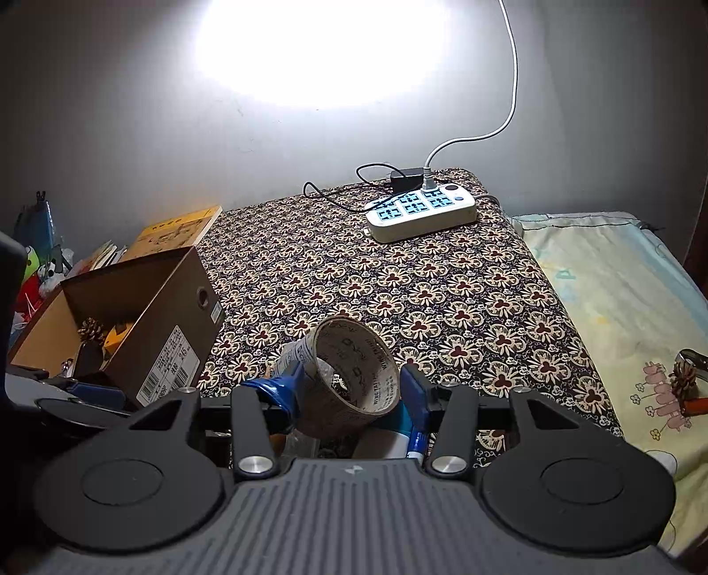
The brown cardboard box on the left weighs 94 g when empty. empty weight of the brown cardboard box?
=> 94 g
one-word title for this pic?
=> Gripper
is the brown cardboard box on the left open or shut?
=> The box is open at the top, with things visible inside.
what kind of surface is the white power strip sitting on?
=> It's on a surface covered with a dark, flower-patterned cloth.
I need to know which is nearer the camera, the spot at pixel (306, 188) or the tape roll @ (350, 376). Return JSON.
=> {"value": "tape roll @ (350, 376)"}
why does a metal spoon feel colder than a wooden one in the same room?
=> Metal conducts heat away from your hand faster than wood does.
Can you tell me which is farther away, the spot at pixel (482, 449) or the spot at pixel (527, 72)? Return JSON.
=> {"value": "spot at pixel (527, 72)"}
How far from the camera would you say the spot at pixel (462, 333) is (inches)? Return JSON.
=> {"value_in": 12.8}
